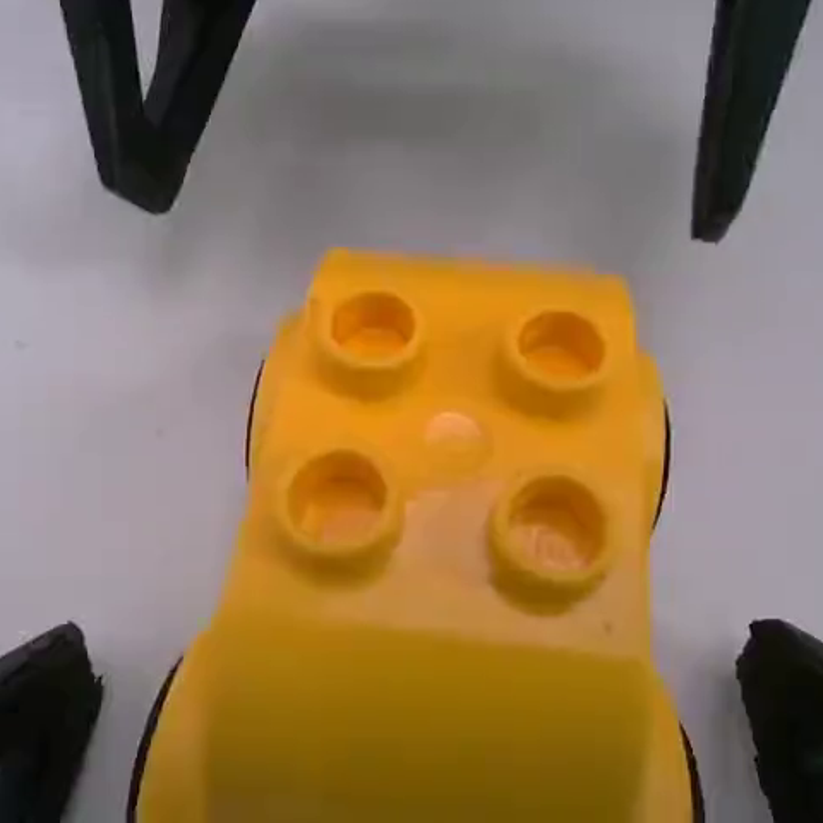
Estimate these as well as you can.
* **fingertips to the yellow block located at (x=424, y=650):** 34 millimetres.
